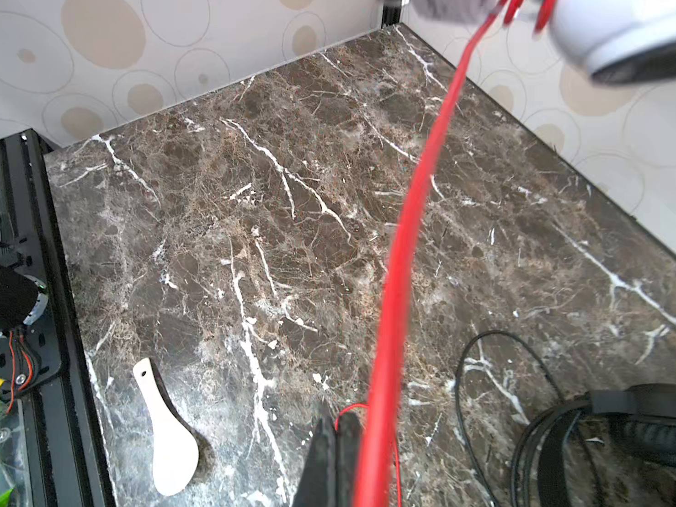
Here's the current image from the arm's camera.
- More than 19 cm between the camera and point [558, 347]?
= Yes
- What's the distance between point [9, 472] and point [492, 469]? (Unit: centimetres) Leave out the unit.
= 47.6
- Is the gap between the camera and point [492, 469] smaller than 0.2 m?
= No
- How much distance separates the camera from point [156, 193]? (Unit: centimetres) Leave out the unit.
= 45.4
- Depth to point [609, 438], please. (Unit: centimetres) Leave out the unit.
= 32.2
